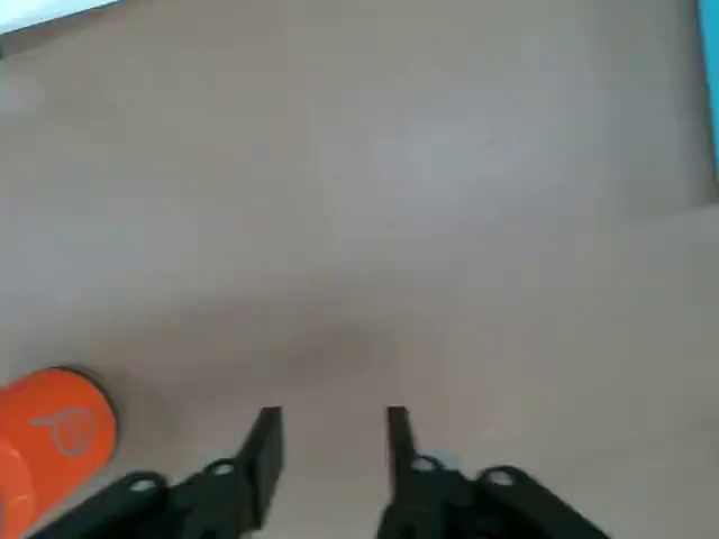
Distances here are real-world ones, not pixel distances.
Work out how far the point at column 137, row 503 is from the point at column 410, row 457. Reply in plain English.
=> Straight-line distance, the point at column 137, row 503 to the point at column 410, row 457: 0.064 m.
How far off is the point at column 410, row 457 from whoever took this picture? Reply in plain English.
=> Looking through the camera, the point at column 410, row 457 is about 0.111 m away.
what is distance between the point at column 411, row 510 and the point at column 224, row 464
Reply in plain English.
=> The distance from the point at column 411, row 510 to the point at column 224, row 464 is 0.052 m.
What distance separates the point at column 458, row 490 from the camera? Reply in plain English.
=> The camera sees the point at column 458, row 490 at a depth of 0.100 m.
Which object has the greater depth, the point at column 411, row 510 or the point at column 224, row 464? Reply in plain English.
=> Of the two, the point at column 411, row 510 and the point at column 224, row 464, the farther is the point at column 224, row 464.
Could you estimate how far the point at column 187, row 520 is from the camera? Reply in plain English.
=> The distance between the lens and the point at column 187, row 520 is 0.081 m.
